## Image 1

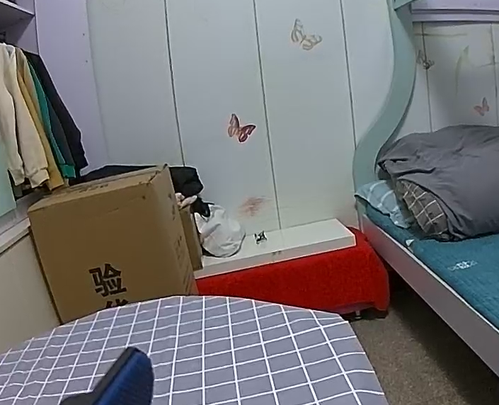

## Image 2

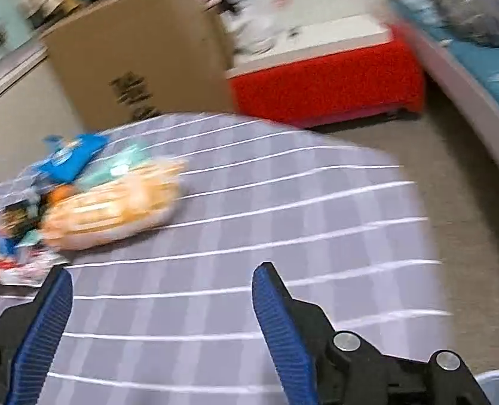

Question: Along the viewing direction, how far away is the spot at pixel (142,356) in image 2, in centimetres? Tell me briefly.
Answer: The camera is 20.5 cm from the spot at pixel (142,356) in image 2.

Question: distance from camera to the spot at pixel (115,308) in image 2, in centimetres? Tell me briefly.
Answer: About 23.8 cm from the camera.

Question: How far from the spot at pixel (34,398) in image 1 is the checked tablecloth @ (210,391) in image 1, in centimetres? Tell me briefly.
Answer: About 24.9 cm.

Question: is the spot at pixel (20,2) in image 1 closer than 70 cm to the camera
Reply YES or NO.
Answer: NO

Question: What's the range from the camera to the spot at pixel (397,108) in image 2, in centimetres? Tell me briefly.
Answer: It's roughly 144.2 cm from the lens.

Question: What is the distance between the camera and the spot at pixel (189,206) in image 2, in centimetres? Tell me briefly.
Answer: The spot at pixel (189,206) in image 2 sits about 30.3 cm away.

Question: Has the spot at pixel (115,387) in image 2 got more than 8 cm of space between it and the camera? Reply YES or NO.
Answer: YES

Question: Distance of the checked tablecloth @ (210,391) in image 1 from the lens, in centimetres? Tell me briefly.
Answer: Approximately 44.9 cm.

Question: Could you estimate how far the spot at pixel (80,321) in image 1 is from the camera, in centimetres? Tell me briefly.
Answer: I'd estimate 68.8 cm.

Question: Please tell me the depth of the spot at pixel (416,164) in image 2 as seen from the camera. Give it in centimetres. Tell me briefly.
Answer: 128.4 cm.

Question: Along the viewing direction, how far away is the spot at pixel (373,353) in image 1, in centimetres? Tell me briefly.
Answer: Approximately 156.6 cm.

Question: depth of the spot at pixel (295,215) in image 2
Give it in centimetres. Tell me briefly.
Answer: Its depth is about 26.3 cm.

